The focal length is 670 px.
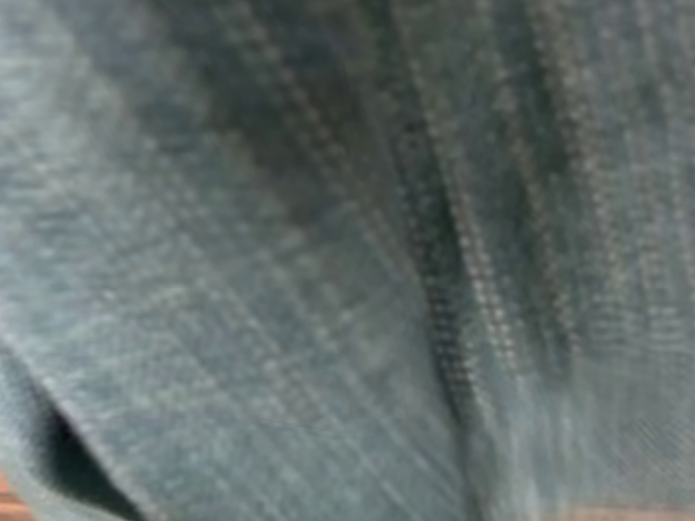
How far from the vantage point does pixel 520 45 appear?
76 mm

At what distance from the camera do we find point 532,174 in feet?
0.270

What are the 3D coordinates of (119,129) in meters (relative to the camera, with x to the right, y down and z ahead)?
(-0.024, -0.014, 0.070)

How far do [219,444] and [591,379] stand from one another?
0.053 metres

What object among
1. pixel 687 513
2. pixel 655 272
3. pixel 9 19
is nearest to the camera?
pixel 9 19

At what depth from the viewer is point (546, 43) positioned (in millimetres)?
76

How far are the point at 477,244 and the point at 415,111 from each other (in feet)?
0.062

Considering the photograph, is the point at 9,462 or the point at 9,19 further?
the point at 9,462

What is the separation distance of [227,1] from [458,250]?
4.0 cm

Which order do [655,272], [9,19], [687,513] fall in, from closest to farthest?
[9,19] < [655,272] < [687,513]

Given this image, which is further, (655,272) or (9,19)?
(655,272)

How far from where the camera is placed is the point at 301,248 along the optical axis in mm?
77

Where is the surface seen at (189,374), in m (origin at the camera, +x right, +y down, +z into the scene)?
(-0.019, 0.014, 0.080)

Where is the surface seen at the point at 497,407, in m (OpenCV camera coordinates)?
(0.021, 0.021, 0.095)

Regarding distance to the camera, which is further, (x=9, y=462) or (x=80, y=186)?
(x=9, y=462)

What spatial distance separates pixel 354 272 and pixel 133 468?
38 mm

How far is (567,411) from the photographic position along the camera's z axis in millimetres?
98

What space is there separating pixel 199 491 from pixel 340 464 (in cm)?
1.8

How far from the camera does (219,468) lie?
0.272 feet

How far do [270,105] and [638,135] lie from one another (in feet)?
0.148

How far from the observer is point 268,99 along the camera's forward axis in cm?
7.2

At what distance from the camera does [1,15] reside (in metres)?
0.066

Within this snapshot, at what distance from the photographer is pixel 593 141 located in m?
0.081
